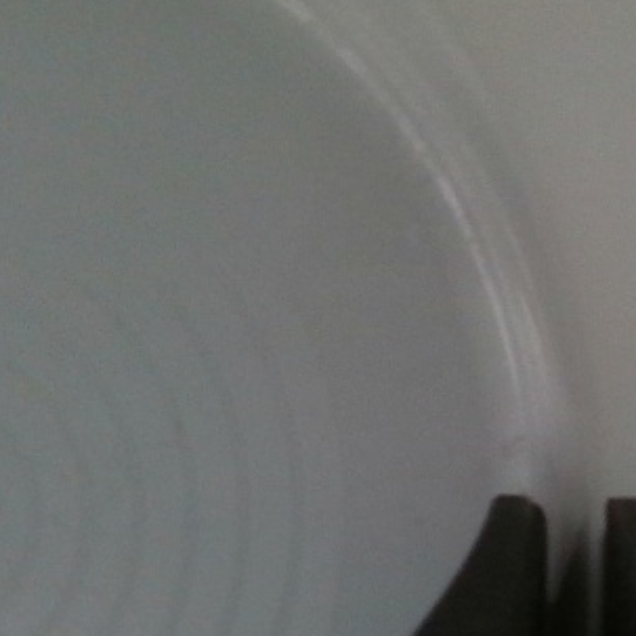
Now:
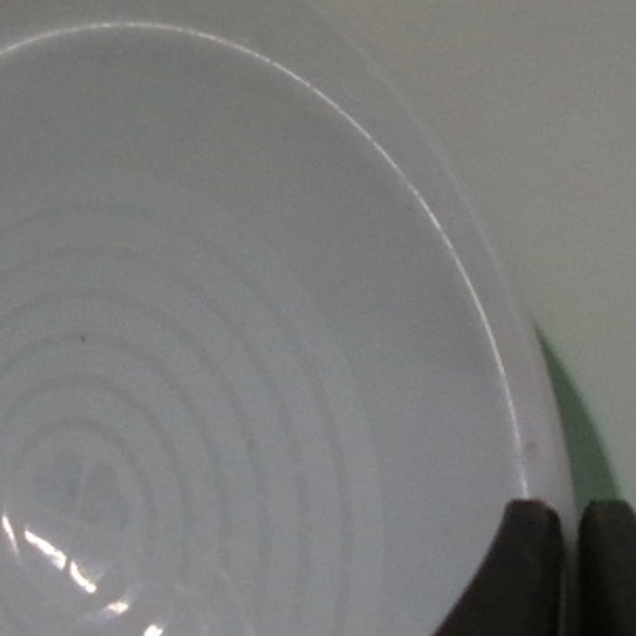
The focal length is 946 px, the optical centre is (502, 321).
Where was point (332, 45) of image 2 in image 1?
out of view
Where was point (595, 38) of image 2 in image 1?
out of view
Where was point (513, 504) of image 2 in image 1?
on the gripper
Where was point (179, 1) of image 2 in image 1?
out of view
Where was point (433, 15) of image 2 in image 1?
out of view
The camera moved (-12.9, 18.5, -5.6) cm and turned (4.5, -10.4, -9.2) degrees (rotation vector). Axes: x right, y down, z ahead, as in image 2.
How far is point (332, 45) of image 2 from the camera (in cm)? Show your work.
Same point in image 1: out of view, so can't triangulate
Depth ≈ 20.6 cm
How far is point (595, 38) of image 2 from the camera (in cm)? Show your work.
Same point in image 1: out of view, so can't triangulate
Depth ≈ 19.2 cm
